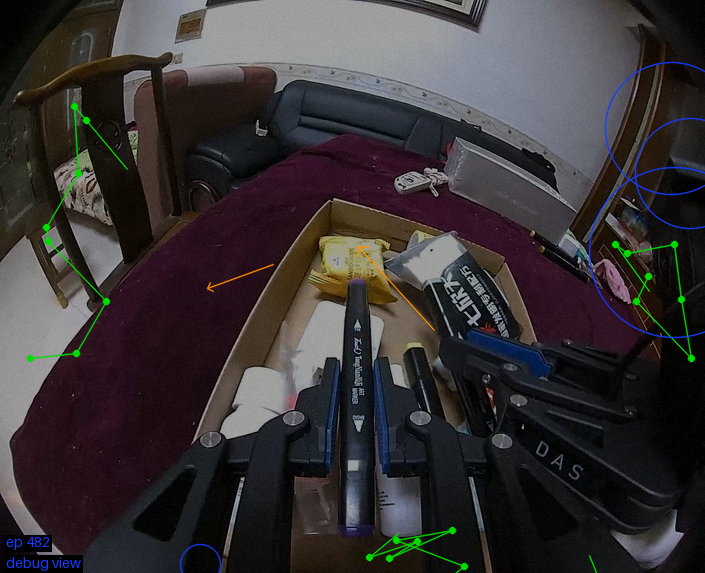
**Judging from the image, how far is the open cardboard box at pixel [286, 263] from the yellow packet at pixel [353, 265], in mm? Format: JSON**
{"result_mm": 50}

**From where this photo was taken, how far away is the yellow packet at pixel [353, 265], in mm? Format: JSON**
{"result_mm": 200}

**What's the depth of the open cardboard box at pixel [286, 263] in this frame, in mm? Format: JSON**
{"result_mm": 179}

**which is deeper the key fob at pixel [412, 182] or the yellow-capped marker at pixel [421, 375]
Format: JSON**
{"result": "key fob"}

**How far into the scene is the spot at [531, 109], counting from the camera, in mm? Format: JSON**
{"result_mm": 1092}

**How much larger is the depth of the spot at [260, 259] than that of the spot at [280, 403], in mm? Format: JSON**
{"result_mm": 103}

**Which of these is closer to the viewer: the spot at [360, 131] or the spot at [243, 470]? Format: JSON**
{"result": "spot at [243, 470]"}

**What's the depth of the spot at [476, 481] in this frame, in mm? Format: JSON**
{"result_mm": 61}

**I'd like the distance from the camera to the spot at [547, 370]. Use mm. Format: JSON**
{"result_mm": 112}

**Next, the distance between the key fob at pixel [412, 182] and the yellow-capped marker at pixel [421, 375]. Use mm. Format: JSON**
{"result_mm": 358}

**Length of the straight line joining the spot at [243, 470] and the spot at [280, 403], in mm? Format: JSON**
{"result_mm": 53}

